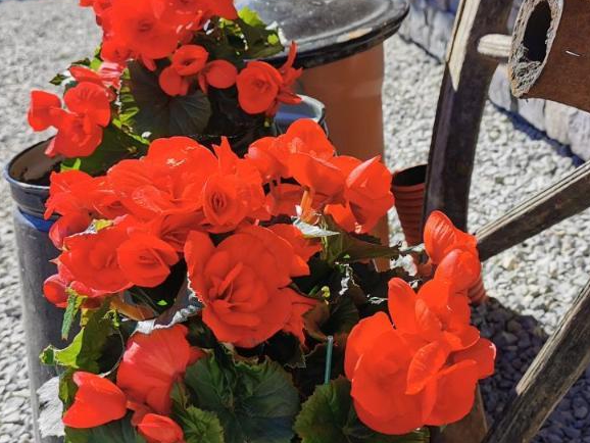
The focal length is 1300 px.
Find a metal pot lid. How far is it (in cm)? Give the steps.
Position in the image: (329, 19)
Endpoints: (243, 4), (402, 21)
Size in pixels = sqrt((402 - 243)^2 + (21 - 4)^2) = 160 px
Physical size ≈ 23.3 cm
Distance from the camera = focal length * physical size / size in pixels = 1300 * 23.3 / 160 = 189.3 cm
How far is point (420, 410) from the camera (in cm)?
101.2
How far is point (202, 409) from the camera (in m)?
1.040
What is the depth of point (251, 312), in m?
1.010
